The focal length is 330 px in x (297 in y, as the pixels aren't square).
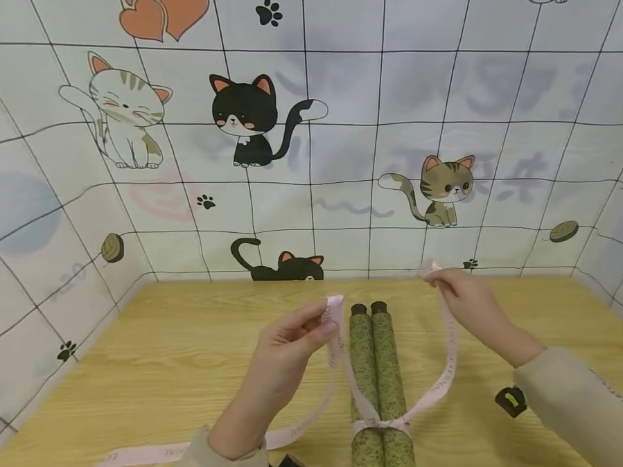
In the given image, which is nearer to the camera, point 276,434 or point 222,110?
point 276,434

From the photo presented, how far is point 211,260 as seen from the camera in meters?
0.740

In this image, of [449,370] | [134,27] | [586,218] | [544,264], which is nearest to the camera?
[449,370]

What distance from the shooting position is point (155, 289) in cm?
73.8

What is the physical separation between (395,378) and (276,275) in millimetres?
373

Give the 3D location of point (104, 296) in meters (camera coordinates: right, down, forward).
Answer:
(-0.371, 0.126, 0.651)

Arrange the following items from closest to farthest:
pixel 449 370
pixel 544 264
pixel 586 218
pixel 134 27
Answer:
pixel 449 370
pixel 134 27
pixel 586 218
pixel 544 264

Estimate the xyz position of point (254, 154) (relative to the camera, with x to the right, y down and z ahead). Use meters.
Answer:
(-0.101, -0.157, 0.606)

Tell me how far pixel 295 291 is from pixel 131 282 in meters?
0.329

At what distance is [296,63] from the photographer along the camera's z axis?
1.703 ft

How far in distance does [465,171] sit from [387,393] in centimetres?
44.9

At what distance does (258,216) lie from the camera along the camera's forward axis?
67.5cm

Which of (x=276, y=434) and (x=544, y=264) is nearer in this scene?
(x=276, y=434)

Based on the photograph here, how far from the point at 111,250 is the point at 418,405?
0.603m

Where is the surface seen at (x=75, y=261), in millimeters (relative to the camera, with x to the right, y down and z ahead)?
(-379, 50, 587)

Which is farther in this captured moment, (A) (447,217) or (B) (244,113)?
(A) (447,217)

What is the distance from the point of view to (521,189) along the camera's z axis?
0.613 meters

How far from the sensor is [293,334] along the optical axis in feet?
1.116

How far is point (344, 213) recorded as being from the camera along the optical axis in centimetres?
66.2

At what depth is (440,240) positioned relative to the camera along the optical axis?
689 mm

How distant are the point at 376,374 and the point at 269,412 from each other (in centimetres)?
23.5

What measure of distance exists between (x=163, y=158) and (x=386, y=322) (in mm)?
506

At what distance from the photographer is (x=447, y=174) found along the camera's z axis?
0.605 m
